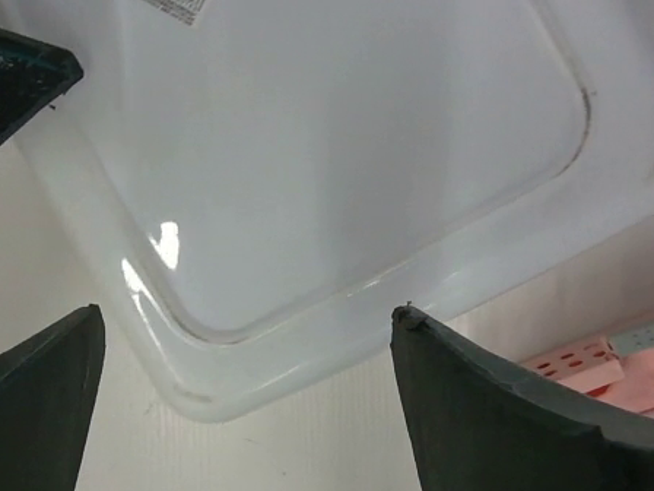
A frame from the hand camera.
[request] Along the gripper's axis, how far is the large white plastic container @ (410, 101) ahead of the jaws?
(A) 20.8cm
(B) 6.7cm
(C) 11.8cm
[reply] C
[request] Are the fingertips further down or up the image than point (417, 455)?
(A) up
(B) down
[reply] A
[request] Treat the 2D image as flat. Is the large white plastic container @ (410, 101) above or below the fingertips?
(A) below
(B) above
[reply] B
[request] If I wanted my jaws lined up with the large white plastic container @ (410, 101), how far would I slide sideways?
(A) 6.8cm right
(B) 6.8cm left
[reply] A
